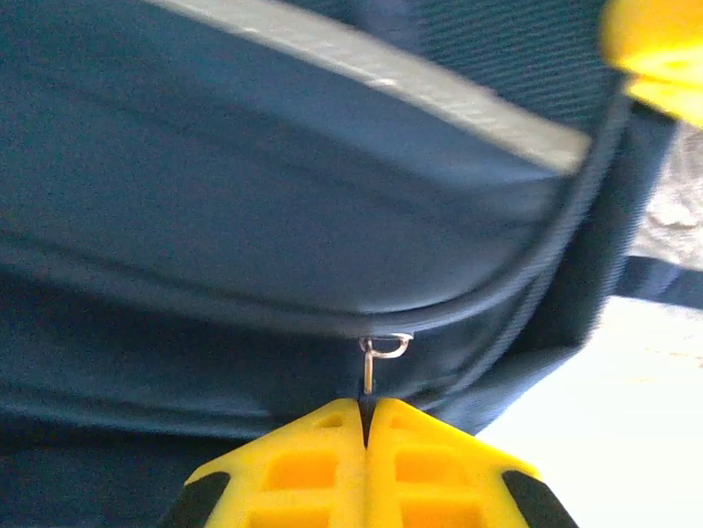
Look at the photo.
[INFO] larger camera distance the point at <250, 122> or the point at <635, 364>: the point at <635, 364>
[INFO] the point at <167, 301> z-depth: 0.081 m
[INFO] the point at <524, 457> camera range: 0.209 m
